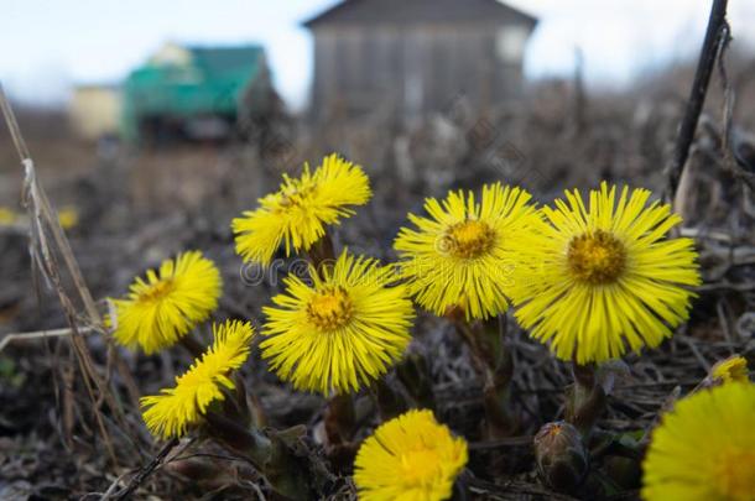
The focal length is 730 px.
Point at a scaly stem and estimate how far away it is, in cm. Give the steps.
Location: (491, 371)
Edges: (482, 323), (504, 436)
Size in the image = √((504 - 482)² + (436 - 323)²) = 115 px
Real size ≈ 2.3 cm
Depth = focal length × real size / size in the image = 730 × 2.3 / 115 = 14.6 cm
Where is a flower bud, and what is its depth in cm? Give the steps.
Location: (561, 455)
Edges: (553, 423), (568, 491)
Size in the image = √((568 - 553)² + (491 - 423)²) = 70 px
Real size ≈ 1.2 cm
Depth = focal length × real size / size in the image = 730 × 1.2 / 70 = 12.5 cm
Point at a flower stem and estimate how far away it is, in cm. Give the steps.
Location: (584, 398)
Edges: (584, 365), (584, 437)
Size in the image = 437 - 365 = 72 px
Real size ≈ 1.3 cm
Depth = focal length × real size / size in the image = 730 × 1.3 / 72 = 13.2 cm
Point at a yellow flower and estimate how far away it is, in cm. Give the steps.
Location: (603, 275)
Edges: (519, 319), (690, 240)
Size in the image = √((690 - 519)² + (319 - 240)²) = 188 px
Real size ≈ 3.2 cm
Depth = focal length × real size / size in the image = 730 × 3.2 / 188 = 12.4 cm
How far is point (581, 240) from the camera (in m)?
0.129
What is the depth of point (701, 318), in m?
0.192
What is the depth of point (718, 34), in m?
0.158
